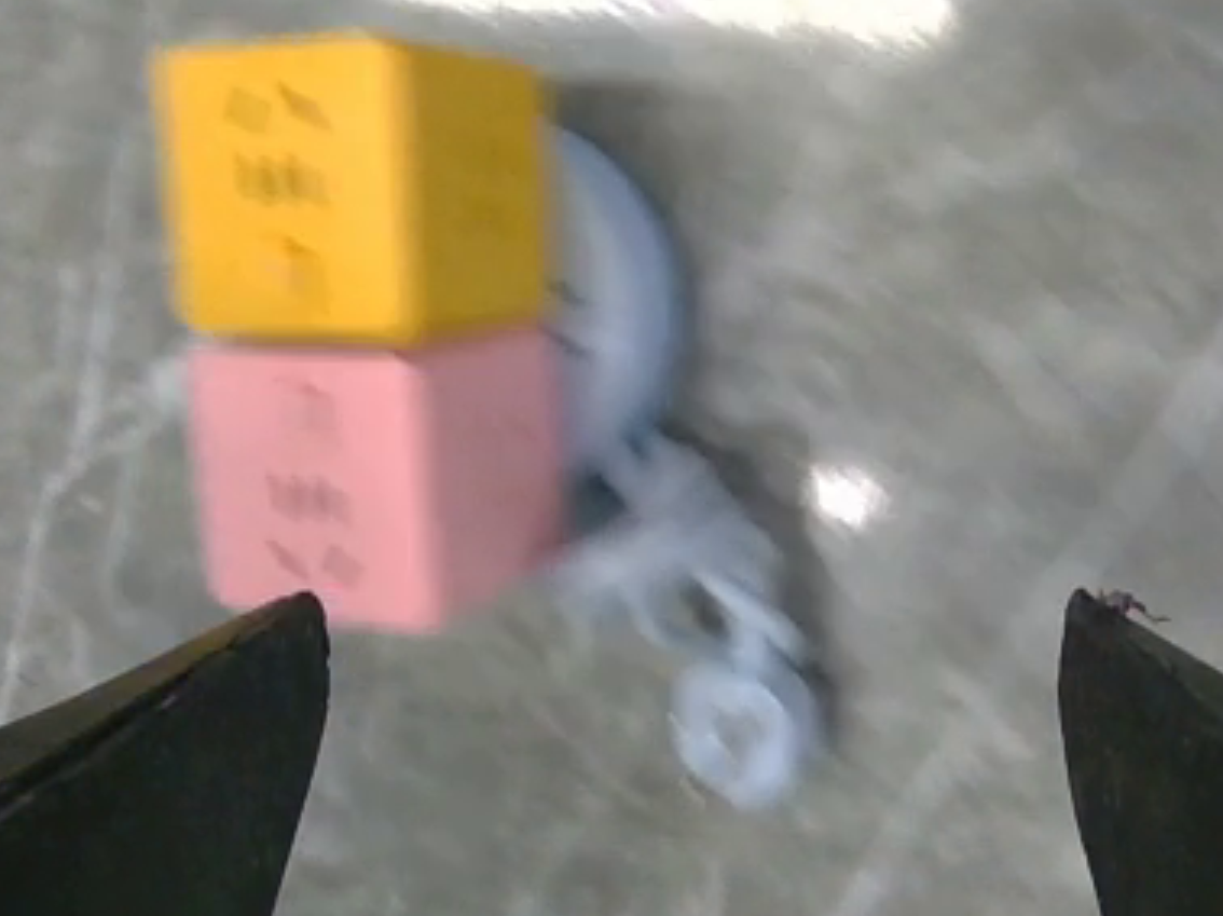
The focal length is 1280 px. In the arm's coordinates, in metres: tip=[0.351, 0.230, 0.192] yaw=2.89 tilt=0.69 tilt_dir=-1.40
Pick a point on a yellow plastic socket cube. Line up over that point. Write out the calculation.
Yellow plastic socket cube: at (357, 179)
Where the gripper would land: (948, 373)
Error right in the picture ≈ -0.101 m
Error up in the picture ≈ 0.048 m
Picture right, in the arm's axes = (cos(yaw), sin(yaw)) = (cos(2.89), sin(2.89)) = (-0.969, 0.249)
Picture up, in the arm's axes = (-sin(yaw), cos(yaw)) = (-0.249, -0.969)
Move = error right * picture right + error up * picture up = -0.101 * (-0.969, 0.249) + 0.048 * (-0.249, -0.969) = (0.086, -0.072) m
Target = tip + move = (0.351, 0.230) + (0.086, -0.072) = (0.437, 0.158) m
Distance to move = sqrt(0.086^2 + (-0.072)^2) = 0.112 m
Lined up to begin with (within 0.02 m)? 0.112 >= 0.02, so no
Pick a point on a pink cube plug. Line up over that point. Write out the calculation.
Pink cube plug: at (386, 480)
Where the gripper would land: (948, 373)
Error right in the picture ≈ -0.098 m
Error up in the picture ≈ -0.012 m
Picture right, in the arm's axes = (cos(yaw), sin(yaw)) = (cos(2.89), sin(2.89)) = (-0.969, 0.249)
Picture up, in the arm's axes = (-sin(yaw), cos(yaw)) = (-0.249, -0.969)
Move = error right * picture right + error up * picture up = -0.098 * (-0.969, 0.249) + (-0.012) * (-0.249, -0.969) = (0.098, -0.013) m
Target = tip + move = (0.351, 0.230) + (0.098, -0.013) = (0.449, 0.217) m
Distance to move = sqrt(0.098^2 + (-0.013)^2) = 0.099 m
Lined up to begin with (within 0.02 m)? 0.099 >= 0.02, so no
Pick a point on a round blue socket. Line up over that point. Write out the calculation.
Round blue socket: at (616, 318)
Where the gripper would land: (948, 373)
Error right in the picture ≈ -0.079 m
Error up in the picture ≈ 0.013 m
Picture right, in the arm's axes = (cos(yaw), sin(yaw)) = (cos(2.89), sin(2.89)) = (-0.969, 0.249)
Picture up, in the arm's axes = (-sin(yaw), cos(yaw)) = (-0.249, -0.969)
Move = error right * picture right + error up * picture up = -0.079 * (-0.969, 0.249) + 0.013 * (-0.249, -0.969) = (0.073, -0.032) m
Target = tip + move = (0.351, 0.230) + (0.073, -0.032) = (0.424, 0.198) m
Distance to move = sqrt(0.073^2 + (-0.032)^2) = 0.080 m
Lined up to begin with (within 0.02 m)? 0.080 >= 0.02, so no
